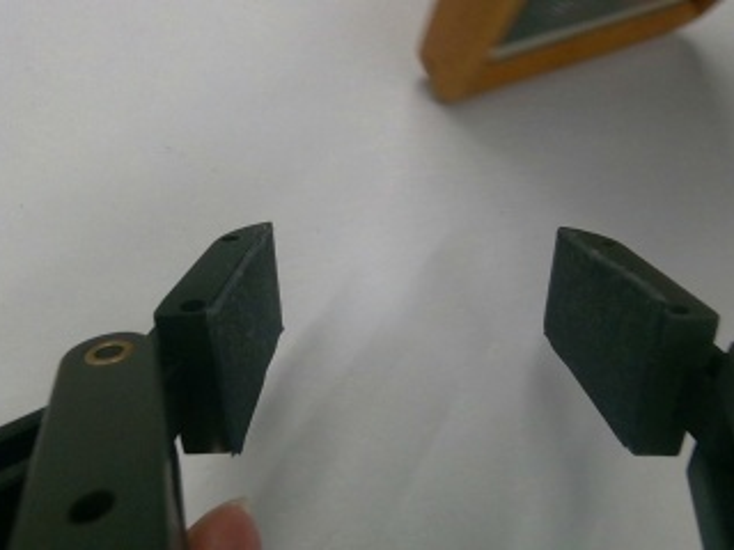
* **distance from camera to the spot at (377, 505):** 4 inches
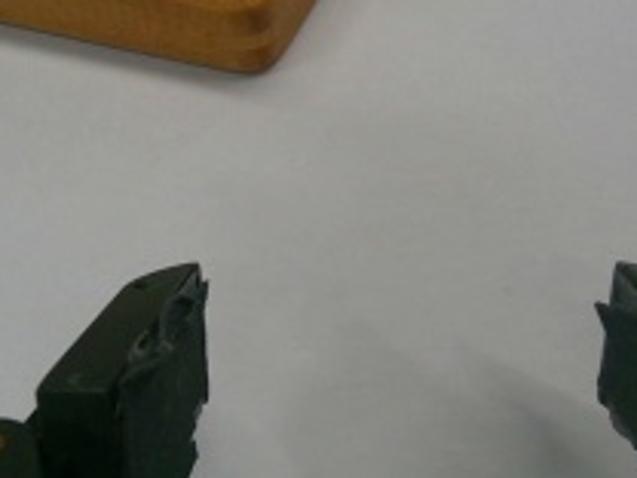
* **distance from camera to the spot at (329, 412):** 5 inches
